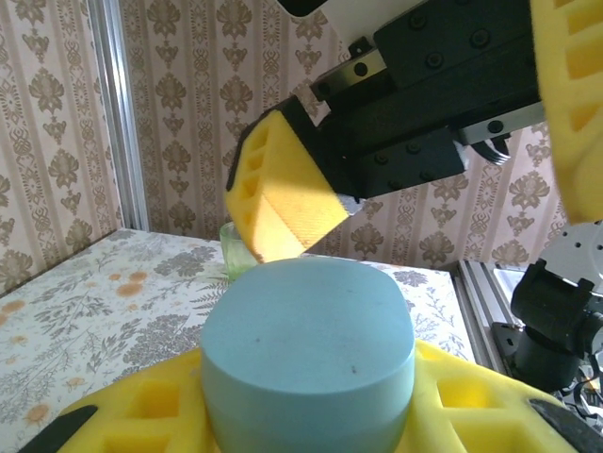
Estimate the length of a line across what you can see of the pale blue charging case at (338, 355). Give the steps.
Physical span ≈ 3.4 cm
Opposite edges: (203, 355), (414, 355)
Apparent span = 414 - 203 = 211 px
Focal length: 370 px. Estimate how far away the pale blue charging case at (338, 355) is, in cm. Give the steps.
Distance = focal length * physical span / apparent span = 370 * 3.4 / 211 = 6.0 cm
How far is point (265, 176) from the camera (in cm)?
13.4
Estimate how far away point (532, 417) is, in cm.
5.7
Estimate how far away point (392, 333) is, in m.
0.064
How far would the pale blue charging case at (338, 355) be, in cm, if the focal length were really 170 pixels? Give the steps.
Distance = focal length * physical span / apparent span = 170 * 3.4 / 211 = 2.7 cm
